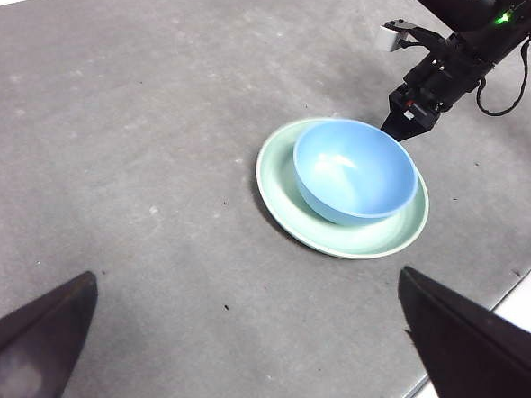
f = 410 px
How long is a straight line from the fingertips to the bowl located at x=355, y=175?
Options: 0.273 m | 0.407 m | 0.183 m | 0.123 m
0.407 m
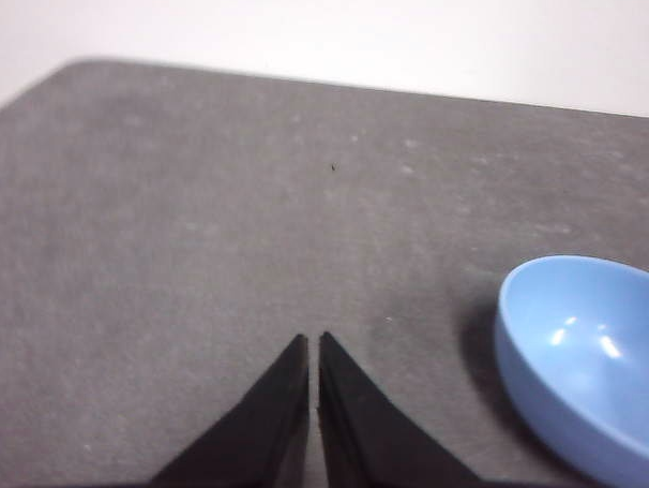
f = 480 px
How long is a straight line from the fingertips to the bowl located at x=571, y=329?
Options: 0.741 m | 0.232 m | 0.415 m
0.232 m
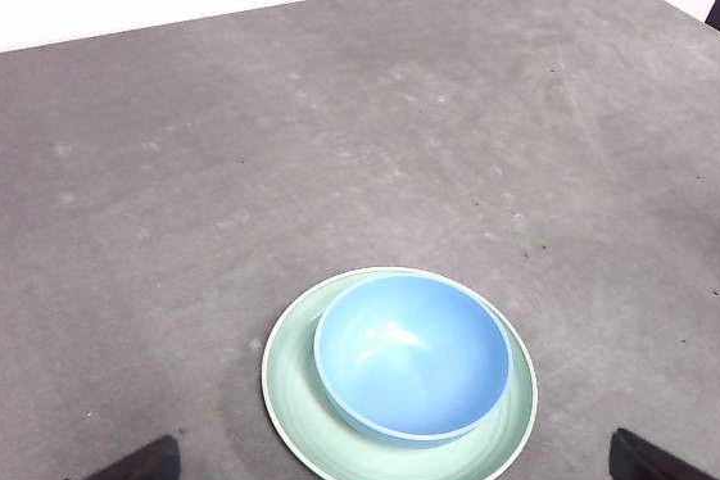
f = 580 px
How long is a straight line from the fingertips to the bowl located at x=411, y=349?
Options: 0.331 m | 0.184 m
0.331 m
